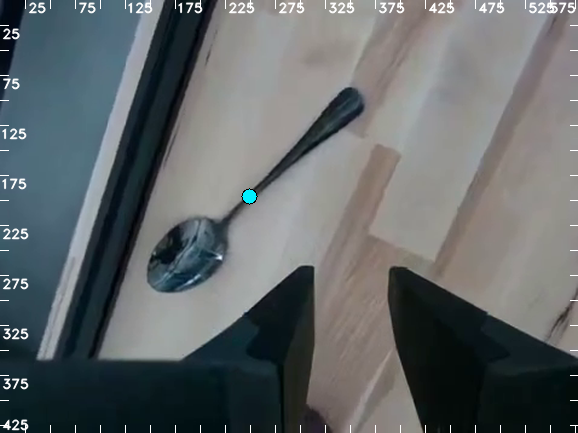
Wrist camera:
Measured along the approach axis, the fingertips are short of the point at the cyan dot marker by 0.130 m.
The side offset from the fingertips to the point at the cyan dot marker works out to 0.054 m left.
